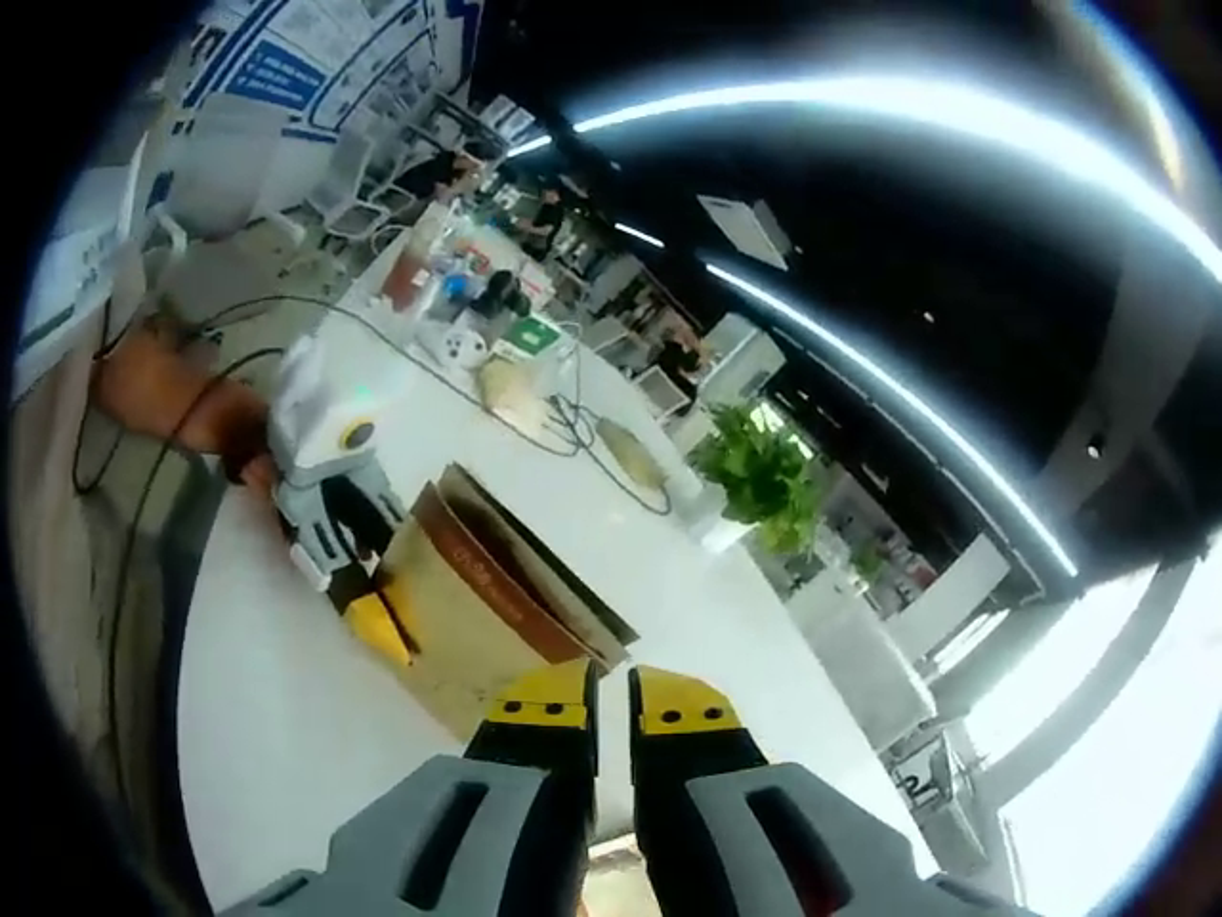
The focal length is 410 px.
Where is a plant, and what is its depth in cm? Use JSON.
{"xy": [760, 469], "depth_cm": 79.0}
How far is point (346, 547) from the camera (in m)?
0.202
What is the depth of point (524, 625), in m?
0.178
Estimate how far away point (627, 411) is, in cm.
133.5
